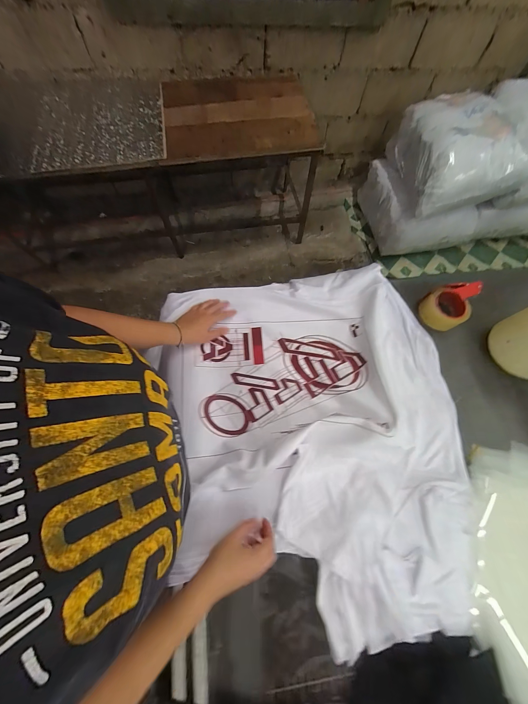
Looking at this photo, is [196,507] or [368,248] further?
[368,248]

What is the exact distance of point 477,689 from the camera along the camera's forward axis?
0.395 m

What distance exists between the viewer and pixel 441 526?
48.7cm

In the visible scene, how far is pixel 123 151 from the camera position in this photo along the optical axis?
1036 mm

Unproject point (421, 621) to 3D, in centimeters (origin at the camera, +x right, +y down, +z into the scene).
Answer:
(26.4, 45.2, 43.8)

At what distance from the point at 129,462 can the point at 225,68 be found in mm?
1867

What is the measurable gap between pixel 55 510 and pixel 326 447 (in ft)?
1.511

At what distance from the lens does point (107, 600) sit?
19.8cm

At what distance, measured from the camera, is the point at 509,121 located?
1277 millimetres

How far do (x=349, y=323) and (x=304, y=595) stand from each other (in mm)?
568

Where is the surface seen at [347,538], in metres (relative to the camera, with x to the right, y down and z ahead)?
(0.154, 0.342, 0.476)

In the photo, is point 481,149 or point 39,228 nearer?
point 481,149

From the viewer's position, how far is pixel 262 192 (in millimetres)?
1906

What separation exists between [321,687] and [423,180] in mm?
1941

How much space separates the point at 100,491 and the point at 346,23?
79.38 inches

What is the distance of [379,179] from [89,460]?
208.4 centimetres

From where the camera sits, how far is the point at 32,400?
0.195m

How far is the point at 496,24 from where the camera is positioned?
4.540 feet

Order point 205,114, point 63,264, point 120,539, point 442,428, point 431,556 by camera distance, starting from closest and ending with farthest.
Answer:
point 120,539 < point 431,556 < point 442,428 < point 205,114 < point 63,264

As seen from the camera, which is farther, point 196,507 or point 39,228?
point 39,228

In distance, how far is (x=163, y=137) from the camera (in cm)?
109.2

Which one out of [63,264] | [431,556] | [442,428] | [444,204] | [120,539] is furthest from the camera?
[63,264]

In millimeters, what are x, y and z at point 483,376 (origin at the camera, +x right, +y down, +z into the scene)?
(560, 63, 649)
